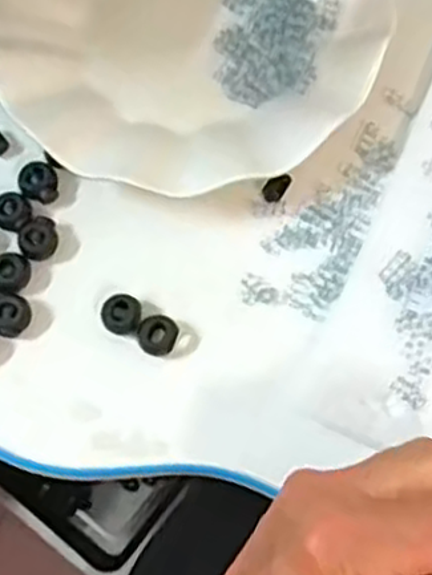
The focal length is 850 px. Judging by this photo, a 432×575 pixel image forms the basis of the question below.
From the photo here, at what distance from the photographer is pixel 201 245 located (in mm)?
385

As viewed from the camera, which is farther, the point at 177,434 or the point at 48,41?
the point at 48,41

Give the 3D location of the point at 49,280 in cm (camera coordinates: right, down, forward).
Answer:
(-7.6, -0.3, 38.6)

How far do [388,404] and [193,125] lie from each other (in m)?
0.153

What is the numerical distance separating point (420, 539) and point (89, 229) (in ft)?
0.667

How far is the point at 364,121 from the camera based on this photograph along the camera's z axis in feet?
1.316

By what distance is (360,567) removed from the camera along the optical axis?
0.269 m

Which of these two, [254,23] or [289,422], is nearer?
[289,422]

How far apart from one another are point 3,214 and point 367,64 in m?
0.178

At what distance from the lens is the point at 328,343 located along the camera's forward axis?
0.370 meters

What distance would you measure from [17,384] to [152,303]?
0.069 metres

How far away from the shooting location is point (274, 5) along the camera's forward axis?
0.415 m

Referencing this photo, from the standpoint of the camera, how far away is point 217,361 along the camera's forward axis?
1.220 ft

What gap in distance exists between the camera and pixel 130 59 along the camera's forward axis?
0.412 meters

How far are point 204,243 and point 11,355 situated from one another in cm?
9.9

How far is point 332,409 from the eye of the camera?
0.363m

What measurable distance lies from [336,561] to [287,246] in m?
0.157

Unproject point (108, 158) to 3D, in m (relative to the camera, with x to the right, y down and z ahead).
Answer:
(-0.048, -0.057, 0.375)

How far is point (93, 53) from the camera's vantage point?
1.349 feet

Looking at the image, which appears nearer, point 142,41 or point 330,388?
point 330,388

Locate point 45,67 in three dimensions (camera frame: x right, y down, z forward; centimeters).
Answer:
(-8.0, -10.4, 40.0)
